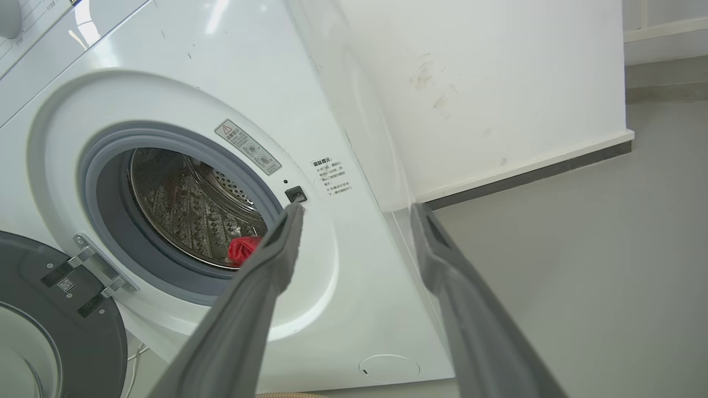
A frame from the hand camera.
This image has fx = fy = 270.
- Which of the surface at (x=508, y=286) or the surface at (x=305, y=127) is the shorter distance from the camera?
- The surface at (x=305, y=127).
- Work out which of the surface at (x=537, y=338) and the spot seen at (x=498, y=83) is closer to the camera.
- The surface at (x=537, y=338).
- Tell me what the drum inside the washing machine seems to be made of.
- The drum seems to be made of shiny metal.
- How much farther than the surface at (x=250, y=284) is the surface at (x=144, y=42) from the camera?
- Approximately 190mm.
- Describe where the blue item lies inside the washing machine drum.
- The item lying at the bottom of the drum near its opening is red, not blue.
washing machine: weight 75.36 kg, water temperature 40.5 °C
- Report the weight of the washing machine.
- The washing machine weighs 75.36 kg.
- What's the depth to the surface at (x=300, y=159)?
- Approximately 309mm.
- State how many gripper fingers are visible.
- Two gripper fingers are visible.
